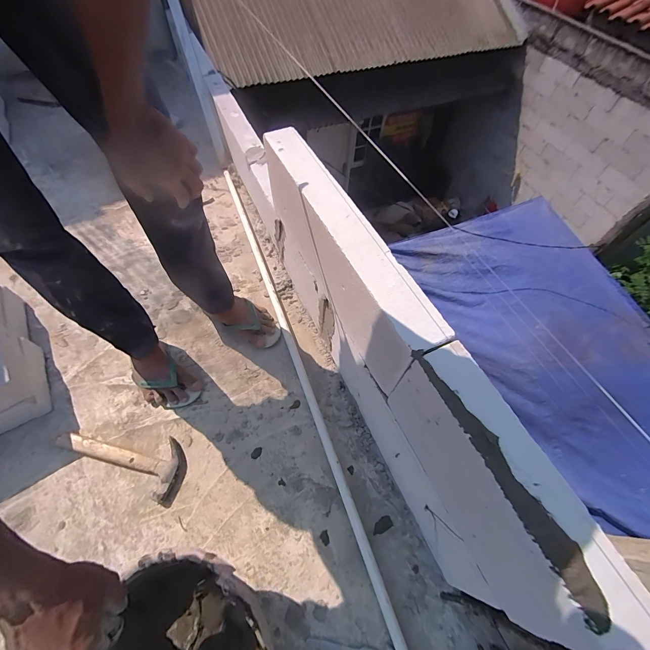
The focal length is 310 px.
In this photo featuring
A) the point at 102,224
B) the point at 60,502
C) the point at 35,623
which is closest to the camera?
the point at 35,623

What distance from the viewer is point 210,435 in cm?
75.4

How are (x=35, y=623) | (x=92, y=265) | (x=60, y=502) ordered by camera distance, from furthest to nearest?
(x=60, y=502), (x=92, y=265), (x=35, y=623)

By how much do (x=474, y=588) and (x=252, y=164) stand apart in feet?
3.734

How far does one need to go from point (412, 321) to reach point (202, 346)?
644 millimetres

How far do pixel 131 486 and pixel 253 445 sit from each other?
0.896ft

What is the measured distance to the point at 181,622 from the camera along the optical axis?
0.526m

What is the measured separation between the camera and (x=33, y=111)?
1.177 meters

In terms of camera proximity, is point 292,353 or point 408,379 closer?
point 408,379

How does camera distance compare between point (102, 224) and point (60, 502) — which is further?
point (102, 224)

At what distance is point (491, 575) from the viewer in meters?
0.429

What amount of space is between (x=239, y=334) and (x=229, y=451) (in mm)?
320

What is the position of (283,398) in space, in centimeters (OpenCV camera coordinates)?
(-10.8, 19.3, 80.7)

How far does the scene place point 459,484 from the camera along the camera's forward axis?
42.6 centimetres

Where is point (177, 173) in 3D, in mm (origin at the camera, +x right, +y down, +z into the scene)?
(-240, -246, 499)

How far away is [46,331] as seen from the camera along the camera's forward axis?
0.876m

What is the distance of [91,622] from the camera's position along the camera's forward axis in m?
0.323

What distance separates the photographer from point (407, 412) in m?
0.506

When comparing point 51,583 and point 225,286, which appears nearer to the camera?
point 51,583

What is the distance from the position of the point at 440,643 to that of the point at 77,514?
0.775m

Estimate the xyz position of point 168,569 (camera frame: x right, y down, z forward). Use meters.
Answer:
(-0.269, 0.418, 0.526)

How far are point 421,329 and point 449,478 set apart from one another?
0.727 ft

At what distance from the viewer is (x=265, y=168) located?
0.963 meters
